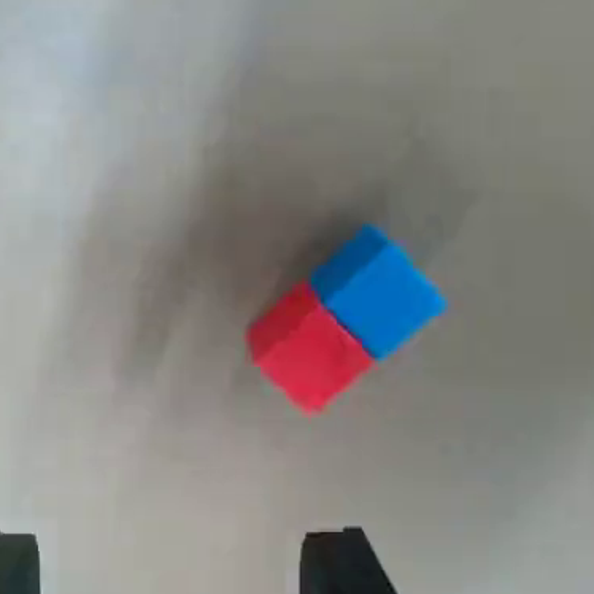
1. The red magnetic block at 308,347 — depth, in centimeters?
23.7 cm, roughly.
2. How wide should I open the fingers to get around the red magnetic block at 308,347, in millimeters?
45 mm
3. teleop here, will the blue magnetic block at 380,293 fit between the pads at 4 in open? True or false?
true
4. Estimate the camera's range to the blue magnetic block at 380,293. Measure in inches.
I'd estimate 9.1 in.
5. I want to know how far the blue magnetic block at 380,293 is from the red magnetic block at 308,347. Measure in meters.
Best guess: 0.033 m.
